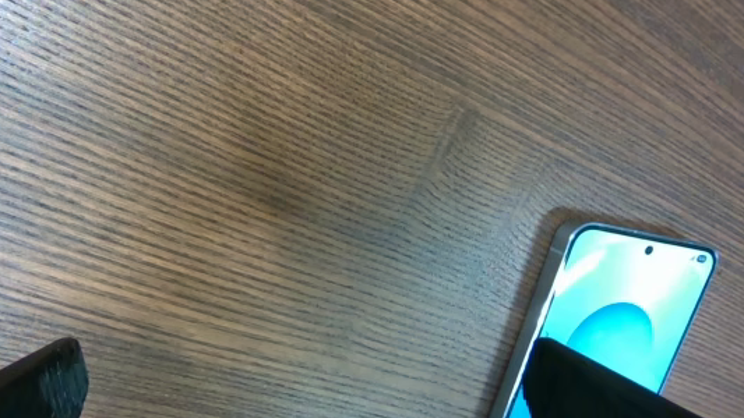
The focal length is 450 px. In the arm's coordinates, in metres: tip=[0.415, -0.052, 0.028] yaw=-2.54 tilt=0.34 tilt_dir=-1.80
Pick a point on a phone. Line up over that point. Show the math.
Phone: pixel (623, 280)
Spot straight below the gripper: (270, 286)
Error right in the image: about 0.125 m
Error up in the image: about -0.007 m
Image right, in the arm's axes = (cos(yaw), sin(yaw)) = (cos(-2.54), sin(-2.54)) = (-0.824, -0.566)
Image up, in the arm's axes = (-sin(yaw), cos(yaw)) = (0.566, -0.824)
Move = error right * image right + error up * image up = 0.125 * (-0.824, -0.566) + (-0.007) * (0.566, -0.824) = (-0.107, -0.065) m
Target = tip + move = (0.415, -0.052) + (-0.107, -0.065) = (0.308, -0.117) m
Length of the move = sqrt((-0.107)^2 + (-0.065)^2) = 0.125 m
Lined up before moving (within 0.02 m)? 0.125 >= 0.02, so no
